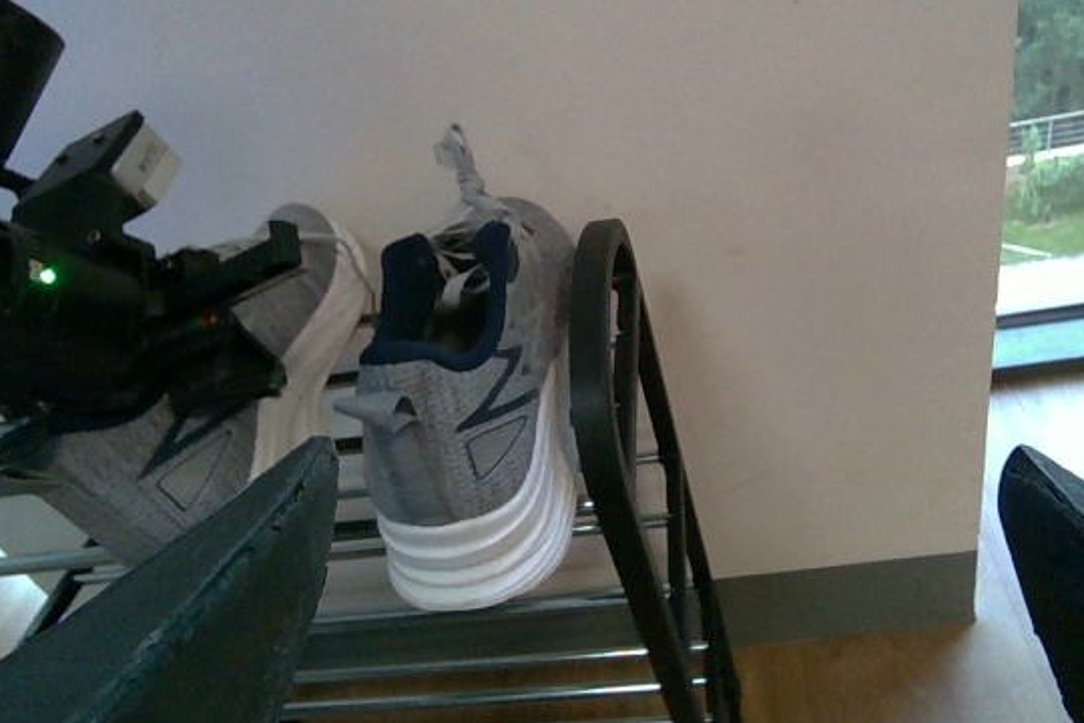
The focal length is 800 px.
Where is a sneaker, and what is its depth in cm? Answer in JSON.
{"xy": [458, 402], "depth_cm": 30.0}
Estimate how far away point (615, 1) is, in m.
0.47
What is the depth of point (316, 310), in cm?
40.6
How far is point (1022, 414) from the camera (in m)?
1.10
